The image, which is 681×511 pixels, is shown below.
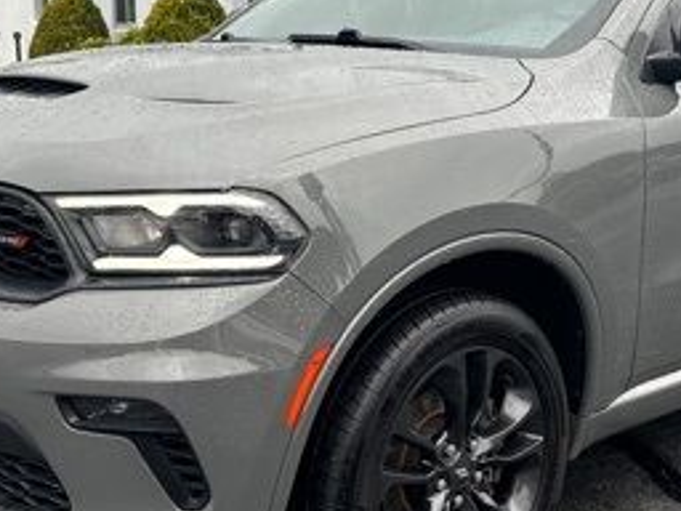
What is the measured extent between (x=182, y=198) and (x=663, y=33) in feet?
5.11

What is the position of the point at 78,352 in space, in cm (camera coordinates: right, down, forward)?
(-50, 19, 231)

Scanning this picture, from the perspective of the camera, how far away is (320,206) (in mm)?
2415

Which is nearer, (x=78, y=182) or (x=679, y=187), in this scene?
(x=78, y=182)

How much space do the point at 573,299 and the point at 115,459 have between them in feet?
4.09

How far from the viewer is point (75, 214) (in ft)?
7.81

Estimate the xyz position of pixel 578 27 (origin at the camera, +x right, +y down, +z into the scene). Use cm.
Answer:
(65, -62, 318)

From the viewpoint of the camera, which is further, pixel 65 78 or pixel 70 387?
pixel 65 78

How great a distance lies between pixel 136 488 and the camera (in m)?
2.39

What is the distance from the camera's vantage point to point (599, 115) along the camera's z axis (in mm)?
2983

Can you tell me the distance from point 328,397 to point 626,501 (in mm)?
1514

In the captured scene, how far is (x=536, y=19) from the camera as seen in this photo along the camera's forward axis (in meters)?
3.29

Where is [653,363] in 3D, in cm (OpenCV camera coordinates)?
(87, 30, 329)

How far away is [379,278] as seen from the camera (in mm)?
2505

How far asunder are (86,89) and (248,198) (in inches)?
28.0

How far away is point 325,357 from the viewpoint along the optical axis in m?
2.44

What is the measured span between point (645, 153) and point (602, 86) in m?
0.21

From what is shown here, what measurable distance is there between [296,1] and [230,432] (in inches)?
85.3

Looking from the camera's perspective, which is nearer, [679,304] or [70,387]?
[70,387]

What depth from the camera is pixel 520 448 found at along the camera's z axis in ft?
9.71

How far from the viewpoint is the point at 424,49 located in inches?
129
